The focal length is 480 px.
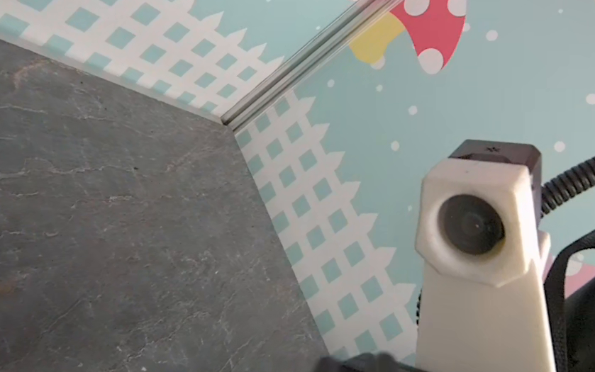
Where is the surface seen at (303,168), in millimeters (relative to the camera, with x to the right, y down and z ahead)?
(17, -34, 880)

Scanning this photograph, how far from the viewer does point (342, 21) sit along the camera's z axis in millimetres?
848

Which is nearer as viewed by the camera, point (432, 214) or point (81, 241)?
point (432, 214)

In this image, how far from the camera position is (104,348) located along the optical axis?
1.510ft

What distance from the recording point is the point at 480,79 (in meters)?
0.732

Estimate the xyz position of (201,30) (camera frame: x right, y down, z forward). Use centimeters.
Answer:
(-14.5, -22.8, 73.4)

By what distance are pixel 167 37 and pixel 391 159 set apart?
0.401 metres

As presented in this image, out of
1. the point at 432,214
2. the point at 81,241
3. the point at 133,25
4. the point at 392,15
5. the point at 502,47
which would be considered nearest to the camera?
the point at 432,214

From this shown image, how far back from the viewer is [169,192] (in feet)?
2.141

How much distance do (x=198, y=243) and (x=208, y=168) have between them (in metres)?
0.153

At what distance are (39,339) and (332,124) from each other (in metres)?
0.561

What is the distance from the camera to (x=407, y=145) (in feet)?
2.572

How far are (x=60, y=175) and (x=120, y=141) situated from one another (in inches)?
4.61

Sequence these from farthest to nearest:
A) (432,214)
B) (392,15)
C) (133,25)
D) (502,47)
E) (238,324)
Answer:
(392,15) → (502,47) → (133,25) → (238,324) → (432,214)

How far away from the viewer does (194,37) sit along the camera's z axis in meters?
0.738

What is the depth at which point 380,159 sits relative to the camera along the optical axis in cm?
80.7

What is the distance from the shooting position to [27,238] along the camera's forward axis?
0.454 meters

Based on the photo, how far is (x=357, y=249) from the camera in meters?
0.811

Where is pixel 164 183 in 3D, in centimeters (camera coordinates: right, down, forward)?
(-17.0, -0.8, 65.2)

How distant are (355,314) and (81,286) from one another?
17.79 inches

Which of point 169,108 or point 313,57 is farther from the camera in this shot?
point 313,57

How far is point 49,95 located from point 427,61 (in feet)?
1.830

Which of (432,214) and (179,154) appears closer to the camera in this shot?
(432,214)
